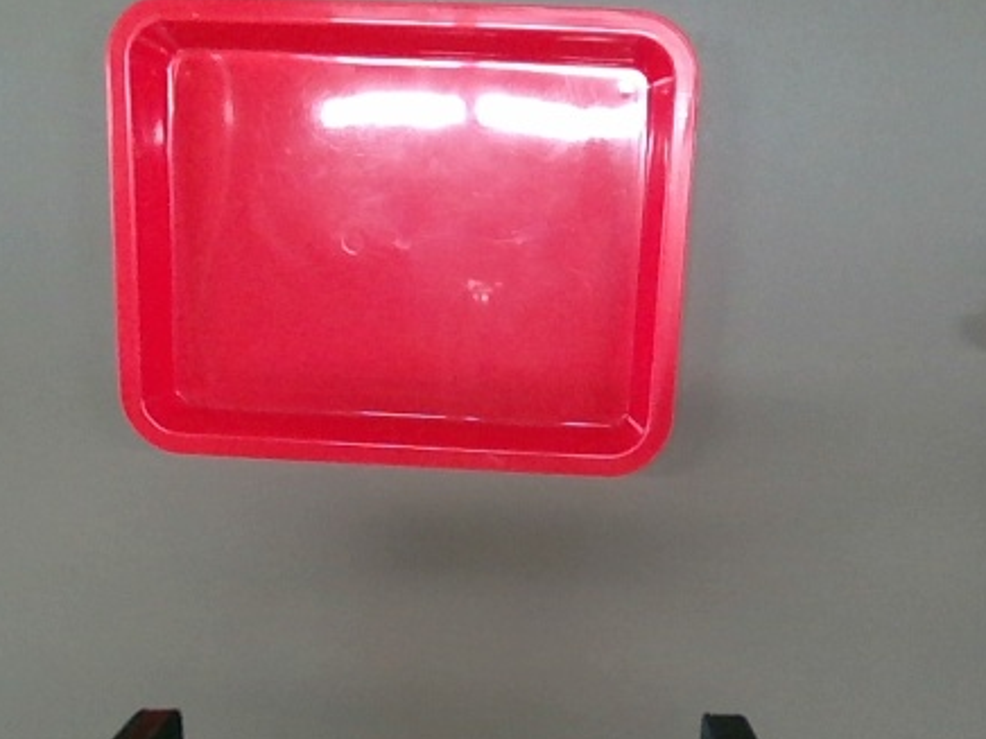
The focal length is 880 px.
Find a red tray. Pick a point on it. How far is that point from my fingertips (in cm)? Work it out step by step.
Where the fingertips would meet: at (445, 732), depth ~ 16.4 cm
Red tray: at (405, 233), depth ~ 53.0 cm
Forward = object depth - fingertip depth = 53.0 - 16.4 = 36.6 cm
Right of the fingertips ~ -4.6 cm
Down from the fingertips ~ -16.3 cm
Distance = sqrt(forward**2 + right**2 + down**2) = sqrt(36.6**2 + (-4.6)**2 + (-16.3)**2) = 40.3 cm
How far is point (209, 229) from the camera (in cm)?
53.3
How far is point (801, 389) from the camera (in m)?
0.54
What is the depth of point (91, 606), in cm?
58.7
